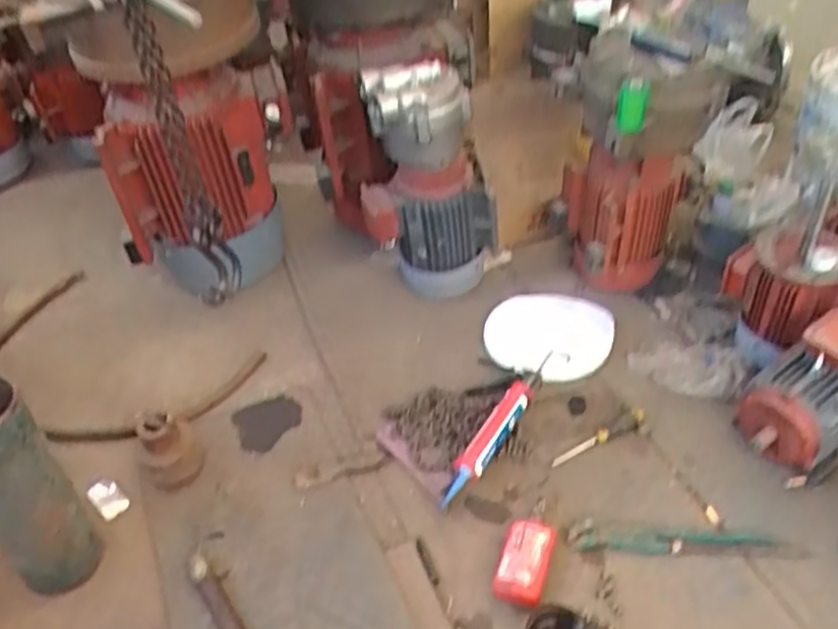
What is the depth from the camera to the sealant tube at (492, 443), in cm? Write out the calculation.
Edge pixels: (530, 383), (440, 505)
Physical size across the view ≈ 29.5 cm
Size in pixels = sqrt((530 - 440)^2 + (505 - 383)^2) = 152 px
Focal length ≈ 780 px
Depth = focal length * physical size / size in pixels = 780 * 29.5 / 152 = 151.4 cm
